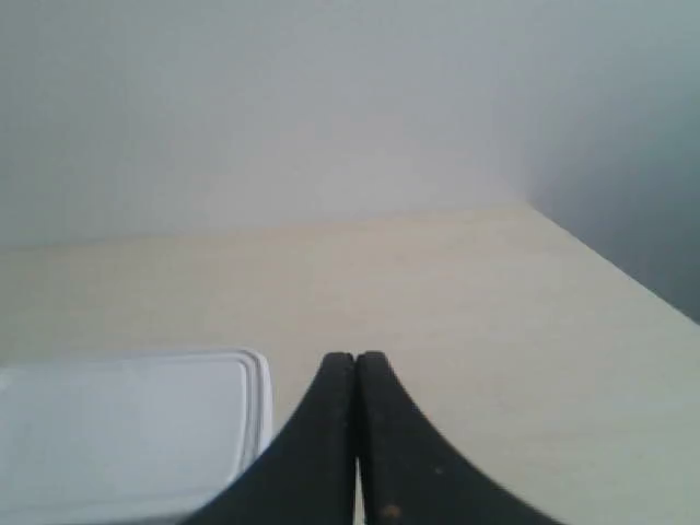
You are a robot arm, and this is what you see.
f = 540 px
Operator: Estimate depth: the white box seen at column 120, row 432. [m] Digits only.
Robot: 0.399
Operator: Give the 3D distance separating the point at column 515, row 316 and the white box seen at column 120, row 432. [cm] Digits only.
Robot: 36.6
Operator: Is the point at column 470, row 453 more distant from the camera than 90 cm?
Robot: no
